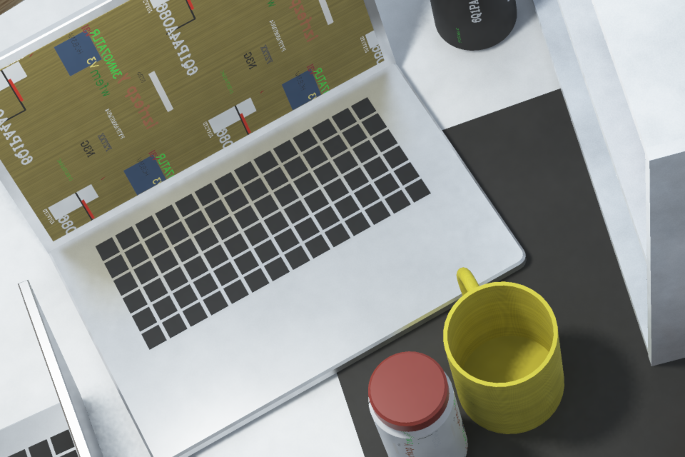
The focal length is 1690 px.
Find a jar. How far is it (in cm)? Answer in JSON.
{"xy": [416, 408], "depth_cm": 118.5}
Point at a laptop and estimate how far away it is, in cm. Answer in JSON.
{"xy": [237, 198], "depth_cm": 141.9}
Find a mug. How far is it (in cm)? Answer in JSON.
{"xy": [504, 351], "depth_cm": 132.6}
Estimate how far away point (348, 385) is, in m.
1.339
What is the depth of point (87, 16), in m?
1.284
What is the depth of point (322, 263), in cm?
137.9
